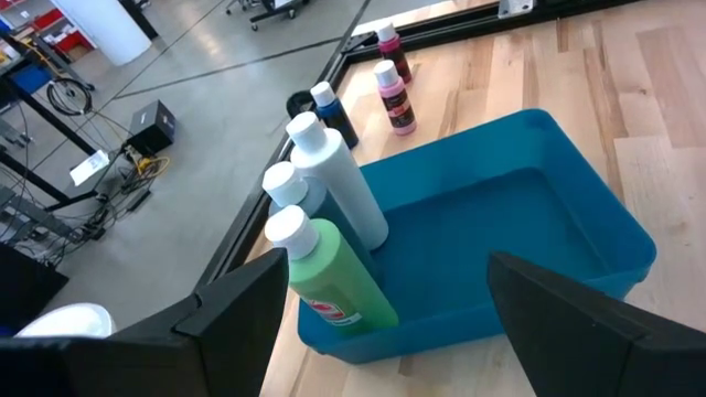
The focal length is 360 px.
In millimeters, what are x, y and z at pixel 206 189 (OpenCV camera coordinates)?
(-994, -83, 2372)

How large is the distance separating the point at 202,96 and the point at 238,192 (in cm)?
179.3

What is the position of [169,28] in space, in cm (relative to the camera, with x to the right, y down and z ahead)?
(-286.4, -266.1, 542.3)

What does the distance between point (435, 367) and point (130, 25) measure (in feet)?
21.104

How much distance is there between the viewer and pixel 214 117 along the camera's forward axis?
3.062 metres

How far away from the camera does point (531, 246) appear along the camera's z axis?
32.3 centimetres

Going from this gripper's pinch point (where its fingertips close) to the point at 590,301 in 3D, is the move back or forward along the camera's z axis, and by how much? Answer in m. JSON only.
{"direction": "back", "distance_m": 0.038}

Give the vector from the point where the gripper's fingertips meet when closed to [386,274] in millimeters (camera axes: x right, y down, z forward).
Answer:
(21, 54, 253)

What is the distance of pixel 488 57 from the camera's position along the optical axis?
0.545 m

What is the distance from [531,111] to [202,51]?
4991 millimetres

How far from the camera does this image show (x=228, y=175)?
2.383 metres

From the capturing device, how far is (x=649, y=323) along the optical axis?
0.063 meters

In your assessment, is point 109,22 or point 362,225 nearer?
point 362,225

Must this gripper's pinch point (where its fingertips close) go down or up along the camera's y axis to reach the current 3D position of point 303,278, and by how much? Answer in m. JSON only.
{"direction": "down", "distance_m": 0.029}

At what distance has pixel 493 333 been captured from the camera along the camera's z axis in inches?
10.98

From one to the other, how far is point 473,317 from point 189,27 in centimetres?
620.4

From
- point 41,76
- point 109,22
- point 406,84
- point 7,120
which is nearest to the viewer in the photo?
point 406,84

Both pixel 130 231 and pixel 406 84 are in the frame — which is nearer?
pixel 406 84

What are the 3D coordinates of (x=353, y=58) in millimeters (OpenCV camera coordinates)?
(-5, -281, 701)

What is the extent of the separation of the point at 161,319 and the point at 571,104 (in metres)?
0.477

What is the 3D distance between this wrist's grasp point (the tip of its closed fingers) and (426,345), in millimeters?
207

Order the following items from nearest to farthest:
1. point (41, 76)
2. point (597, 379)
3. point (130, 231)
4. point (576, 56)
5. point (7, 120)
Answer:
point (597, 379), point (576, 56), point (130, 231), point (41, 76), point (7, 120)

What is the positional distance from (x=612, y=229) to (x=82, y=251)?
306.5 centimetres

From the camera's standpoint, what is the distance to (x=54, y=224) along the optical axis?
2480 millimetres

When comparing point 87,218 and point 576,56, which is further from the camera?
point 87,218

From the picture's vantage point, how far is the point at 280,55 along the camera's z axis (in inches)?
135.17

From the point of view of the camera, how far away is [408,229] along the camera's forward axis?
0.389m
